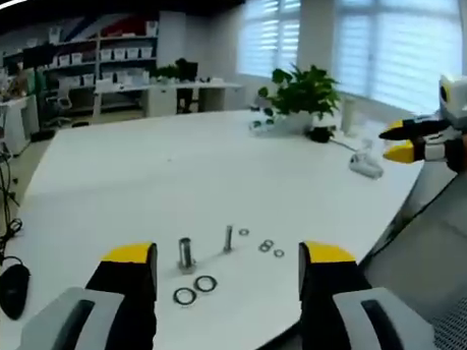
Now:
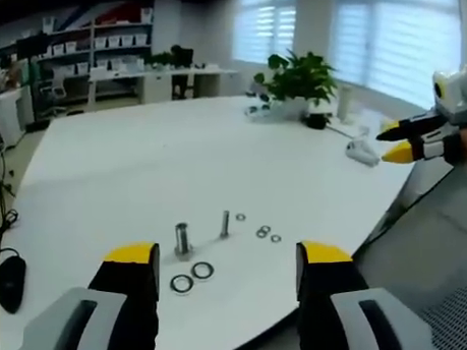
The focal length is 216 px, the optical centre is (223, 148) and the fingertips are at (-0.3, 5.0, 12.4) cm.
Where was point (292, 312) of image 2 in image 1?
[297, 323]
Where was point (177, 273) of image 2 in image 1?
[180, 286]
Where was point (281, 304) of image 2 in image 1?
[284, 315]
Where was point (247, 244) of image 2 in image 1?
[250, 259]
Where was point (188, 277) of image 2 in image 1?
[191, 290]
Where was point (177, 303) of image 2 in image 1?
[180, 315]
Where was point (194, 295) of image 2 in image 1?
[197, 308]
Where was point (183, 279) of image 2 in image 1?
[186, 292]
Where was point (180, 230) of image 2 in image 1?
[184, 244]
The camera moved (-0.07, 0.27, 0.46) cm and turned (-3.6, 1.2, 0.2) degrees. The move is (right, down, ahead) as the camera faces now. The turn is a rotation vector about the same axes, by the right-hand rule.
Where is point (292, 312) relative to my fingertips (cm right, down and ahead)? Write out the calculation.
Same point in image 1: (297, 323)
Lens distortion: too large to triangulate
Depth ≈ 23.0 cm
Right of the camera ≈ 9.8 cm
Down from the camera ≈ 23.4 cm
From the fingertips = (right, down, depth) - fingertips = (9.8, 23.4, 23.0) - (-0.3, 5.0, 12.4) = (10.1, 18.4, 10.6) cm
Would the fingertips close on that exact spot? no
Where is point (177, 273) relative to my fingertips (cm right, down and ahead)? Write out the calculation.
Same point in image 1: (180, 286)
Lens distortion: too large to triangulate
Depth ≈ 28.7 cm
Right of the camera ≈ -7.1 cm
Down from the camera ≈ 19.1 cm
From the fingertips = (right, down, depth) - fingertips = (-7.1, 19.1, 28.7) - (-0.3, 5.0, 12.4) = (-6.8, 14.1, 16.3) cm
Would the fingertips close on that exact spot? no
